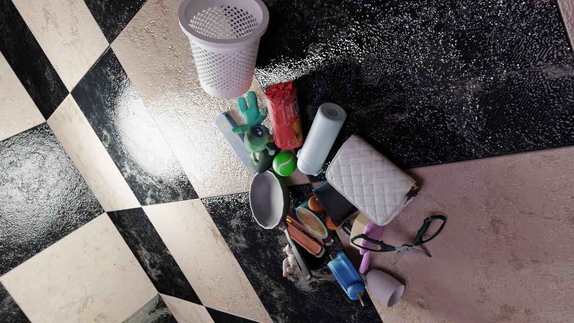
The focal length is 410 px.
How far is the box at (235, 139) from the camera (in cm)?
125.1
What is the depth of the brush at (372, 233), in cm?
105.1
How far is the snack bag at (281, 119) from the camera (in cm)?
101.8
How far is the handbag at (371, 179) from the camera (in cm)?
93.9
